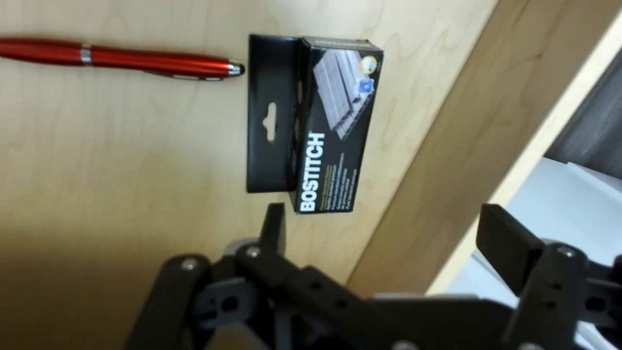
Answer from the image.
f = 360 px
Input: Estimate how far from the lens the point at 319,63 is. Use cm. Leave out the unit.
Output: 18.5
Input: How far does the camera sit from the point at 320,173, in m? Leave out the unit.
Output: 0.221
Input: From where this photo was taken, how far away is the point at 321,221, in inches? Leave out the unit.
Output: 10.8
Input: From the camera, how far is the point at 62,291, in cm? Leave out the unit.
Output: 26.6
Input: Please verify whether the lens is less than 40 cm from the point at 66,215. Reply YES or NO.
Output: YES
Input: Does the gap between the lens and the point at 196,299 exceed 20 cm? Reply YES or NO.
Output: NO
